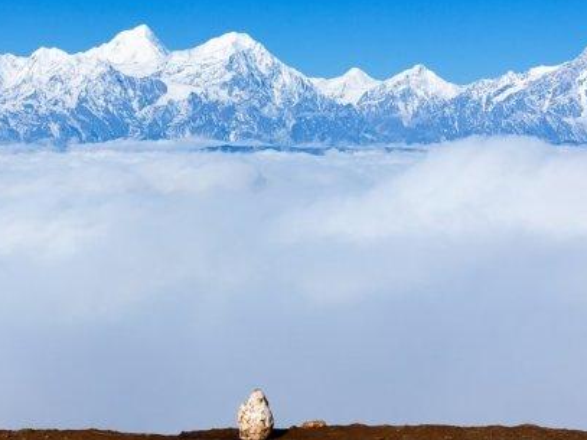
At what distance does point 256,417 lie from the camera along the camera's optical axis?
41.1 m

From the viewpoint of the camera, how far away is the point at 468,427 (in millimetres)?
44824

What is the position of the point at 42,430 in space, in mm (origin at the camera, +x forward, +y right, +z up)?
(42751, -12080, -10160)

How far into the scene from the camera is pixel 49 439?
40091 mm

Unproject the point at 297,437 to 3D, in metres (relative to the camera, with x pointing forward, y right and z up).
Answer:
(42.03, 0.20, -10.25)

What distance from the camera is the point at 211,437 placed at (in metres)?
43.2

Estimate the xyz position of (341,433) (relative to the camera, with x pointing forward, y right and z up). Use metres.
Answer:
(42.65, 2.26, -10.18)

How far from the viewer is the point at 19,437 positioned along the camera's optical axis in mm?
40364

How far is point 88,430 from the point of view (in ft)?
139

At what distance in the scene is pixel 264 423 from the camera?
1616 inches

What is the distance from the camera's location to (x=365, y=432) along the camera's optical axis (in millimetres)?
42928

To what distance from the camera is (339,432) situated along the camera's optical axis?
141 feet
